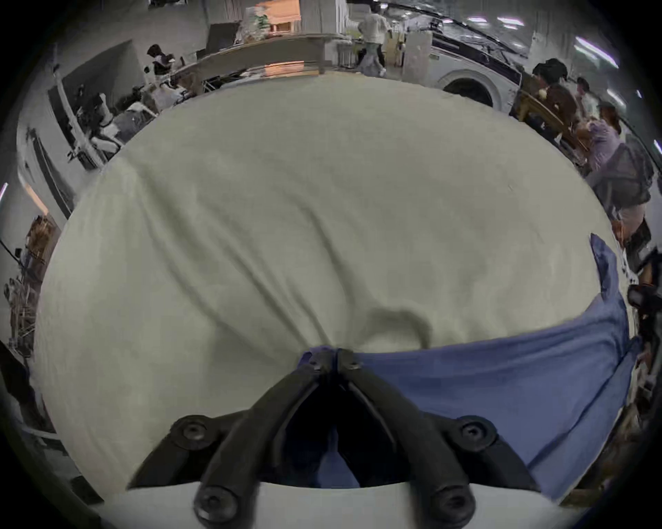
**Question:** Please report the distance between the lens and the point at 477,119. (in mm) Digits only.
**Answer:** 286

